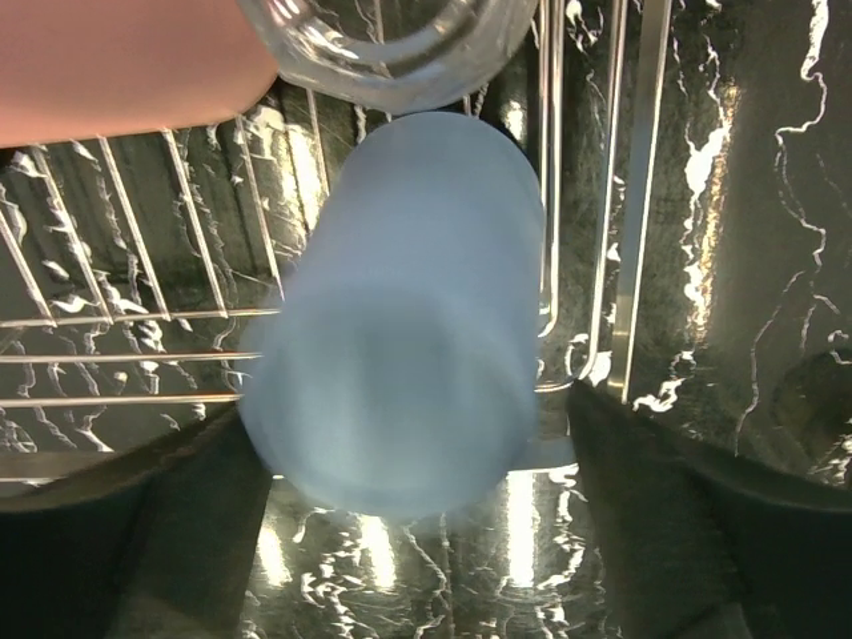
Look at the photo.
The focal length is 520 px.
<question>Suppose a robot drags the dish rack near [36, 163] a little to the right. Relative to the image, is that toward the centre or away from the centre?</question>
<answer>Toward the centre</answer>
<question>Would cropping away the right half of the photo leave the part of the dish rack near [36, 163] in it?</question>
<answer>Yes</answer>
